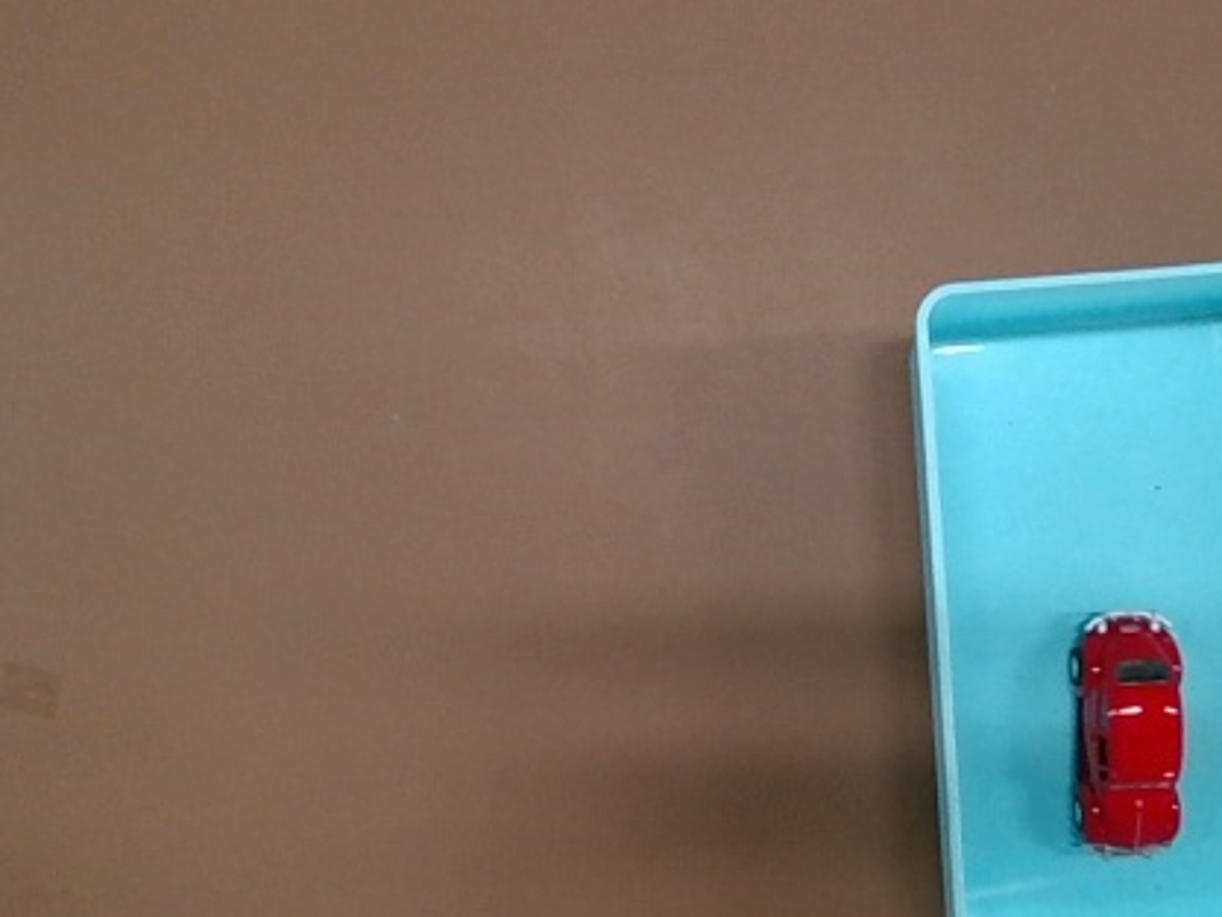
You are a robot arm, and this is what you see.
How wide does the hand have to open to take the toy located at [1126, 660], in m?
0.044 m wide.
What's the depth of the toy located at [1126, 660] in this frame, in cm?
Maybe 50.4 cm.
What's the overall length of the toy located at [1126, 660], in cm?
Approximately 10.8 cm.
